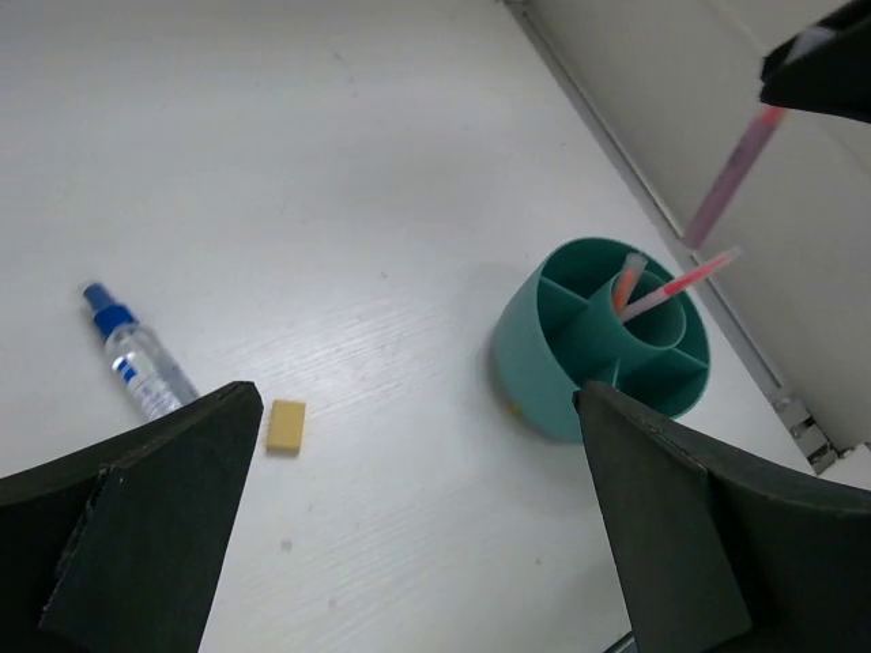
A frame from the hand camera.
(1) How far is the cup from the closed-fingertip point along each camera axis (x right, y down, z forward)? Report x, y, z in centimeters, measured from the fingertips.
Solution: (7.7, 0.6, 21.0)
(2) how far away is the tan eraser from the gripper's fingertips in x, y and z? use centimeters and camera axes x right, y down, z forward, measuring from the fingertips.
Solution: (-9.8, 4.6, 20.8)
